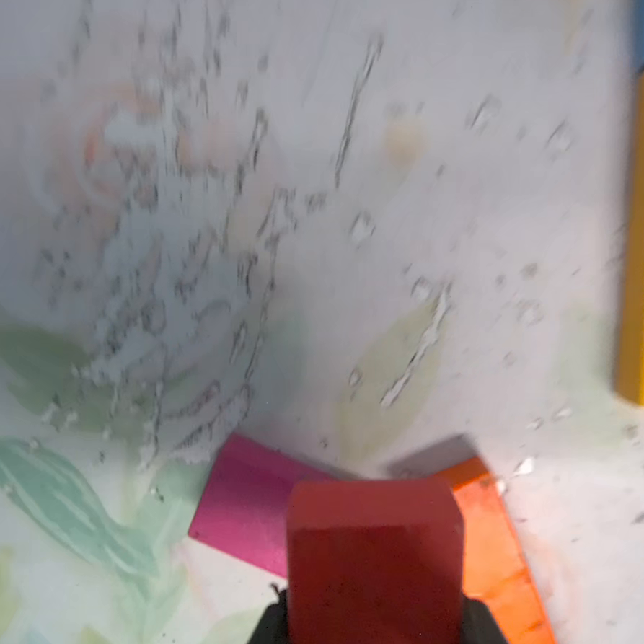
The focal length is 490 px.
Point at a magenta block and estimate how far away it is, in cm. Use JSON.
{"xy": [239, 515], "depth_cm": 15.2}
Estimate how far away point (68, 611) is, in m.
0.160
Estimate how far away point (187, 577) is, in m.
0.159
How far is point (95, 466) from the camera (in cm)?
15.4
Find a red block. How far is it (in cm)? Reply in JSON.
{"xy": [374, 536], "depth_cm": 7.3}
